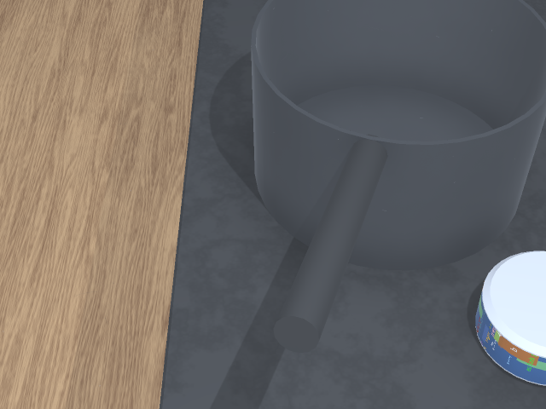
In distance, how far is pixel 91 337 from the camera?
4.894ft

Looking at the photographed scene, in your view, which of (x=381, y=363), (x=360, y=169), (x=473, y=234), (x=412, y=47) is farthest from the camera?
(x=412, y=47)

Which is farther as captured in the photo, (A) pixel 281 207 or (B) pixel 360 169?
(A) pixel 281 207

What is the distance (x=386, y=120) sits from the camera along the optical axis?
2.549 feet

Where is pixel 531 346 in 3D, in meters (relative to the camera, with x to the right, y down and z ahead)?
(0.151, 0.083, 0.592)

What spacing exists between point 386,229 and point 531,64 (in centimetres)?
16.5

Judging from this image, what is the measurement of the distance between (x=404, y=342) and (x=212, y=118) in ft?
0.814

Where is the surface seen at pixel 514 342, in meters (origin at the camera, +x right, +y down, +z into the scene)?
(0.141, 0.081, 0.596)

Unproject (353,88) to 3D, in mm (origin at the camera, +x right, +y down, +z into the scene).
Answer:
(64, -92, 804)

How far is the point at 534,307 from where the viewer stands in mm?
611

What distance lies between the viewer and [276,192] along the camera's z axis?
684mm

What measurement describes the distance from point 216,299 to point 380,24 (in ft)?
0.838

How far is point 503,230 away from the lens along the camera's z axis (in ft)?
2.301

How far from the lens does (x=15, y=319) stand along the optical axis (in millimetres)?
1513

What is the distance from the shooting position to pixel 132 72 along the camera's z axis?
6.338 feet

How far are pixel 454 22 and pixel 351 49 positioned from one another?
0.081 m

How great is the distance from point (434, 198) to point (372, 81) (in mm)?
202

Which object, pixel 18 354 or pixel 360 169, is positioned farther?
pixel 18 354

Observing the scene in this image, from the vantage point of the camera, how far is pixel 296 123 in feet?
2.033

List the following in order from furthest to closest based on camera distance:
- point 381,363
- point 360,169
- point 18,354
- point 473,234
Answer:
point 18,354
point 473,234
point 381,363
point 360,169

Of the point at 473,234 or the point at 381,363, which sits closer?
the point at 381,363

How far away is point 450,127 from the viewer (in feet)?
2.535
